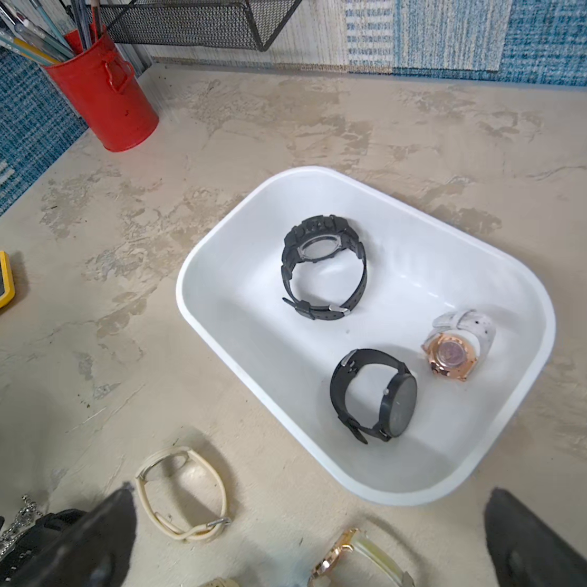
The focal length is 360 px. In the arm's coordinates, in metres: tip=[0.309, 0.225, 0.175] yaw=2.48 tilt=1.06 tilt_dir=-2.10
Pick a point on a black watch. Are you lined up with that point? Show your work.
Black watch: at (322, 236)
Where the gripper would land if lowered straight down: (366, 543)
Error right in the picture ≈ -0.019 m
Error up in the picture ≈ 0.208 m
Picture right, in the arm's axes = (cos(yaw), sin(yaw)) = (cos(2.48), sin(2.48)) = (-0.789, 0.614)
Picture up, in the arm's axes = (-sin(yaw), cos(yaw)) = (-0.614, -0.789)
Move = error right × picture right + error up × picture up = -0.019 × (-0.789, 0.614) + 0.208 × (-0.614, -0.789) = (-0.113, -0.176) m
Target = tip + move = (0.309, 0.225) + (-0.113, -0.176) = (0.196, 0.049) m
Distance to move = √((-0.113)² + (-0.176)²) = 0.209 m
Lined up (within 0.02 m)? 0.209 ≥ 0.02, so no
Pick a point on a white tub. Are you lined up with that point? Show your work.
White tub: at (434, 271)
Where the gripper would land if lowered straight down: (366, 543)
Error right in the picture ≈ 0.067 m
Error up in the picture ≈ 0.171 m
Picture right, in the arm's axes = (cos(yaw), sin(yaw)) = (cos(2.48), sin(2.48)) = (-0.789, 0.614)
Picture up, in the arm's axes = (-sin(yaw), cos(yaw)) = (-0.614, -0.789)
Move = error right × picture right + error up × picture up = 0.067 × (-0.789, 0.614) + 0.171 × (-0.614, -0.789) = (-0.158, -0.094) m
Target = tip + move = (0.309, 0.225) + (-0.158, -0.094) = (0.151, 0.131) m
Distance to move = √((-0.158)² + (-0.094)²) = 0.184 m
Lined up (within 0.02 m)? 0.184 ≥ 0.02, so no
